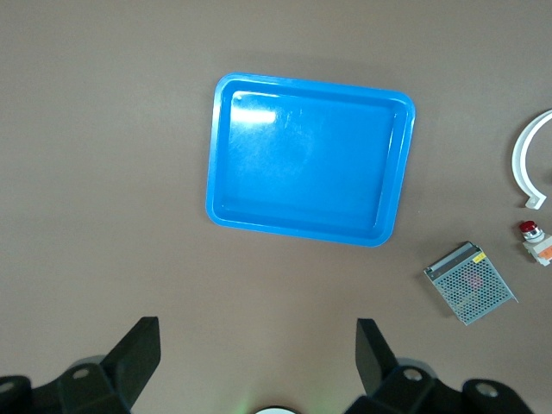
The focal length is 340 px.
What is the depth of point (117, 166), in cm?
62.3
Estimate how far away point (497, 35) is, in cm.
53.8
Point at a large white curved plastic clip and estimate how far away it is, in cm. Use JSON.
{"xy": [536, 200], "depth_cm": 56.6}
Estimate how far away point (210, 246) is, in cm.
64.3
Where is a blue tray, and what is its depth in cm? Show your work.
Position in the image: (307, 157)
Edge pixels: (211, 146), (404, 172)
Apparent size = sqrt((404 - 211)^2 + (172 - 146)^2) = 195 px
Physical size: about 33.2 cm
Distance = focal length * physical size / apparent size = 340 * 33.2 / 195 = 57.9 cm
